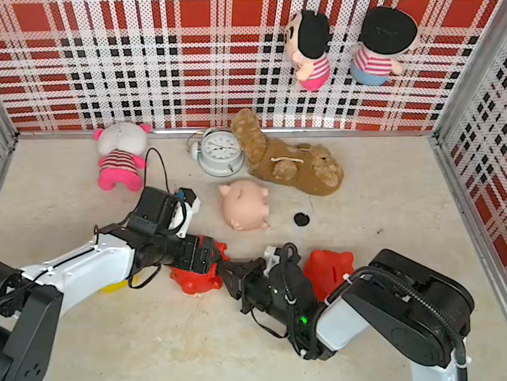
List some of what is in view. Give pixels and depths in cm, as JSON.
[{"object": "brown teddy bear", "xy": [306, 168], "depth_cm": 104.1}, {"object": "pink white plush pig", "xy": [121, 163], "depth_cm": 107.8}, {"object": "hanging doll blue pants", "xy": [386, 32], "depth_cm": 94.0}, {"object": "white alarm clock", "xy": [217, 152], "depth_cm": 114.2}, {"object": "hanging doll pink outfit", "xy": [309, 33], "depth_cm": 95.4}]
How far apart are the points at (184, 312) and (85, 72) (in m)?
0.63
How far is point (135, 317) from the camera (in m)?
0.92
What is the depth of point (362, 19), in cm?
101.2
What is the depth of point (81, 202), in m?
1.10
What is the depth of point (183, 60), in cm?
112.2
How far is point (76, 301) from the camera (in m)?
0.56
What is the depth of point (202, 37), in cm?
106.6
